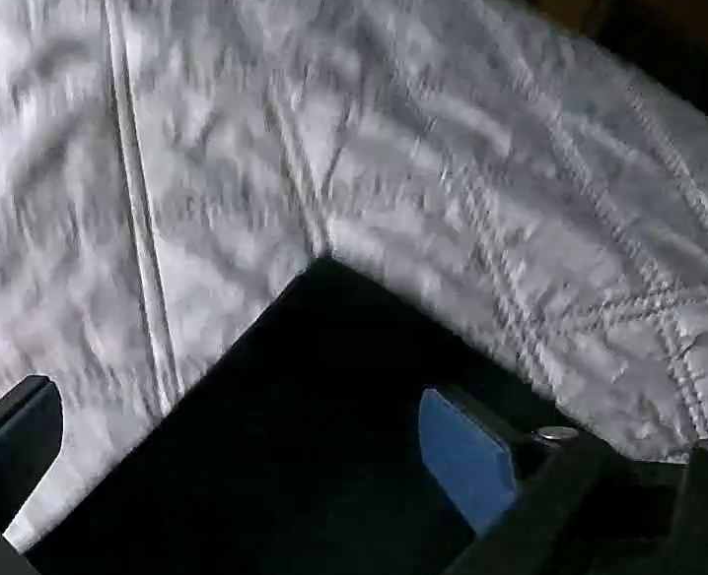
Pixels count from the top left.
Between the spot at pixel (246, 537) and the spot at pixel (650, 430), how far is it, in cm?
11.6

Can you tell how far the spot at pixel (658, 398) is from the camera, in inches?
7.8

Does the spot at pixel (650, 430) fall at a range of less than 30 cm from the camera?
yep

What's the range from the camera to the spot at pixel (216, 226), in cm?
19.6

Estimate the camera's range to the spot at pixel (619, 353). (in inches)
8.0

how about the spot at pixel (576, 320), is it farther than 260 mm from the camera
nope

